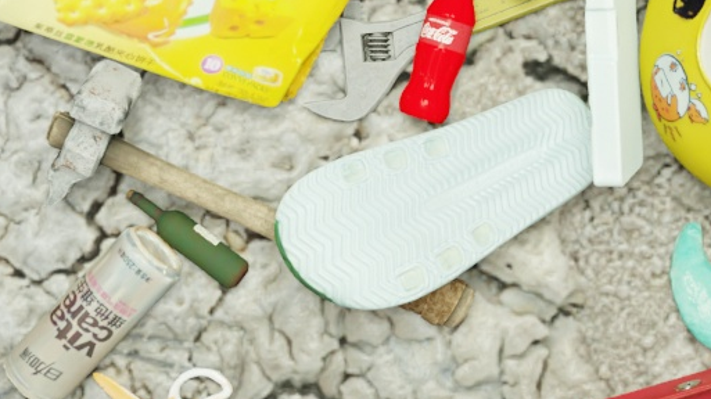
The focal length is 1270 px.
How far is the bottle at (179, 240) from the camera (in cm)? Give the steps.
Edge pixels: (129, 190), (241, 279)
True size ~ 10.5 cm
Size in the image = sqrt((241 - 129)**2 + (279 - 190)**2) = 143 px
Depth = focal length * true size / size in the image = 1270 * 10.5 / 143 = 93.3 cm
